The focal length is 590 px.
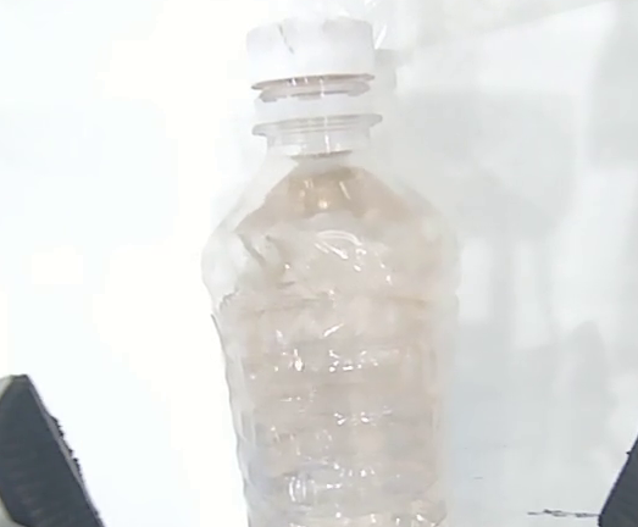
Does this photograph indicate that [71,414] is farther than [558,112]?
Yes

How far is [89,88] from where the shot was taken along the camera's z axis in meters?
0.189

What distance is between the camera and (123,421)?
0.703ft

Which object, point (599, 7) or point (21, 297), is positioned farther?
point (21, 297)

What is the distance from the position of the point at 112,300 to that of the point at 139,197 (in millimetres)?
37

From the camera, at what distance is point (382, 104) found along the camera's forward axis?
0.182 meters

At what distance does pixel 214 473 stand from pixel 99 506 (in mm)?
51

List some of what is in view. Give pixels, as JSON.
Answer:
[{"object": "clear plastic bottle", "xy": [336, 358]}]

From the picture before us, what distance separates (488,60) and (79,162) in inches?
4.98

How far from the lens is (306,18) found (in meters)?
0.179

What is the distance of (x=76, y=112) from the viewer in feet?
0.626

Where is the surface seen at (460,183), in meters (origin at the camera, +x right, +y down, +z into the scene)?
(0.043, -0.024, 0.185)

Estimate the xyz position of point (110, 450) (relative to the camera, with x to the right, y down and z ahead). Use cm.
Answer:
(-8.1, 7.1, 21.7)

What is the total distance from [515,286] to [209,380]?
0.362ft

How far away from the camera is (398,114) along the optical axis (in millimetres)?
182

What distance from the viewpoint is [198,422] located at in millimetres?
211

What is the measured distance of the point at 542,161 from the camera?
0.181 metres
